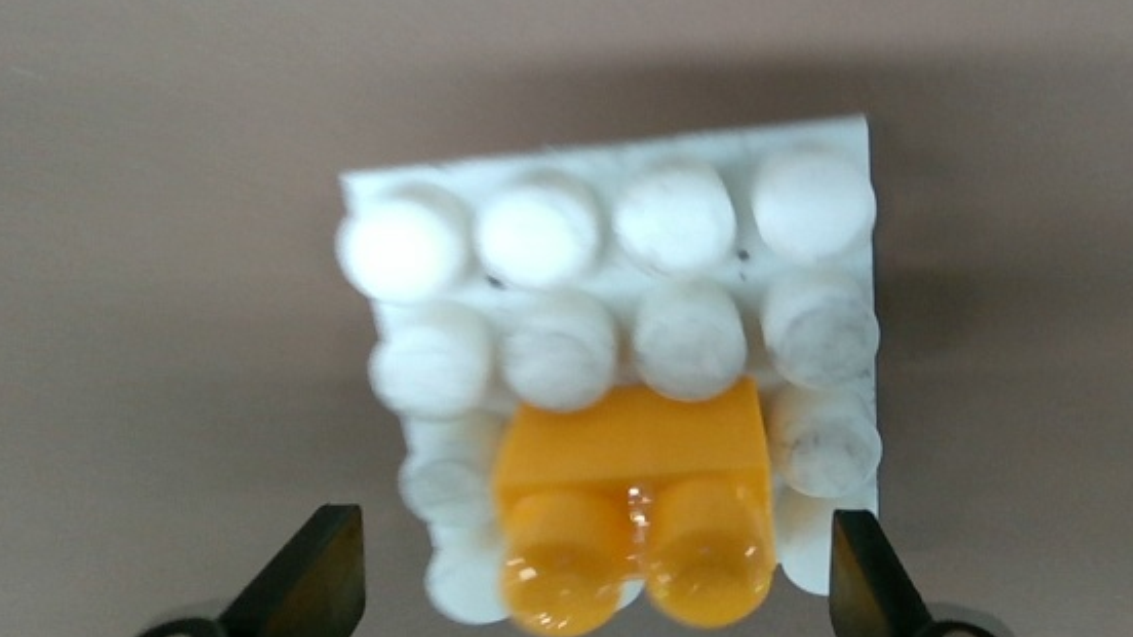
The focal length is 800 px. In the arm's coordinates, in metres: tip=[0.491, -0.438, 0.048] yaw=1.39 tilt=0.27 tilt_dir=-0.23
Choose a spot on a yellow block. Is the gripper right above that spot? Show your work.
Yellow block: at (637, 516)
Spot straight below the gripper: (601, 526)
Gap right in the picture ≈ 0.008 m
Gap up in the picture ≈ -0.004 m
Picture right, in the arm's axes = (cos(yaw), sin(yaw)) = (cos(1.39), sin(1.39)) = (0.180, 0.984)
Picture up, in the arm's axes = (-sin(yaw), cos(yaw)) = (-0.984, 0.180)
Move = gap right · picture right + gap up · picture up = 0.008 · (0.180, 0.984) + (-0.004) · (-0.984, 0.180) = (0.005, 0.007) m
Goal = tip + move = (0.491, -0.438) + (0.005, 0.007) = (0.496, -0.431) m
Distance to move = √(0.005² + 0.007²) = 0.009 m
Lined up (within 0.02 m)? 0.009 < 0.02, so yes
